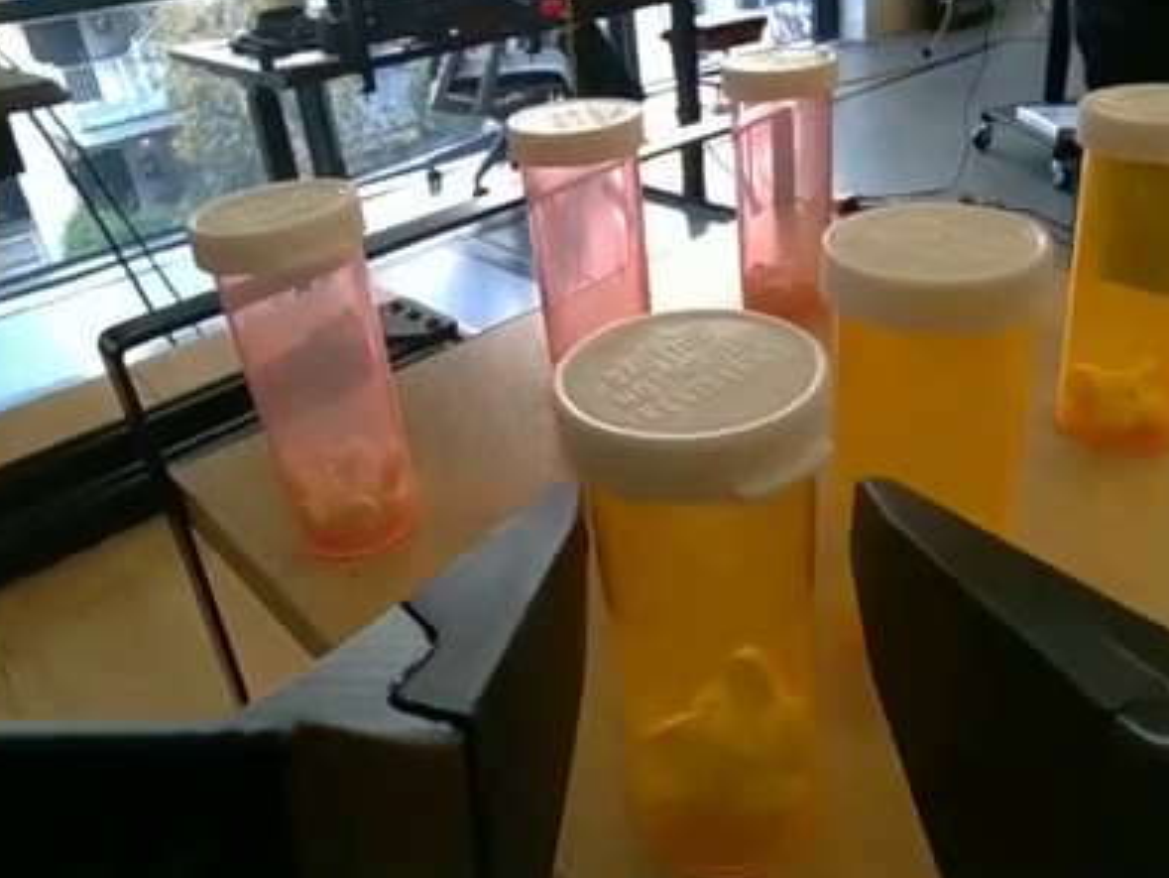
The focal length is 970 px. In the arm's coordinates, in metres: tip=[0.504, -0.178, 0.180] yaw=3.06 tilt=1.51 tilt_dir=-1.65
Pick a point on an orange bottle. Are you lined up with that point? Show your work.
Orange bottle: pixel (700, 575)
Spot straight below the gripper: (737, 516)
Offset right in the picture ≈ -0.005 m
Offset up in the picture ≈ -0.015 m
Picture right, in the arm's axes = (cos(yaw), sin(yaw)) = (cos(3.06), sin(3.06)) = (-0.997, 0.082)
Picture up, in the arm's axes = (-sin(yaw), cos(yaw)) = (-0.082, -0.997)
Move = offset right × picture right + offset up × picture up = -0.005 × (-0.997, 0.082) + (-0.015) × (-0.082, -0.997) = (0.006, 0.015) m
Target = tip + move = (0.504, -0.178) + (0.006, 0.015) = (0.510, -0.163) m
Distance to move = √(0.006² + 0.015²) = 0.016 m
Lined up (within 0.02 m)? 0.016 < 0.02, so yes
